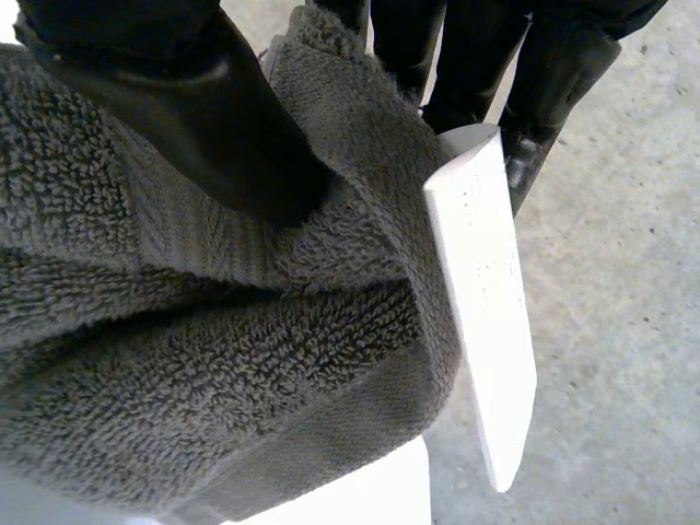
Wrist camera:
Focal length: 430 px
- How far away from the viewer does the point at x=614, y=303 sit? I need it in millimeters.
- 640mm
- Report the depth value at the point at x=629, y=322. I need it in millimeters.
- 641mm
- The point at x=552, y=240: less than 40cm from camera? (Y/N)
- N
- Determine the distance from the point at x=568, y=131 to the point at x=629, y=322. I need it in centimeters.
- 29.9cm
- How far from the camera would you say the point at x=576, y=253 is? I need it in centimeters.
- 63.6cm
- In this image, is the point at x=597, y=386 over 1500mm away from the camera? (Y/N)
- N
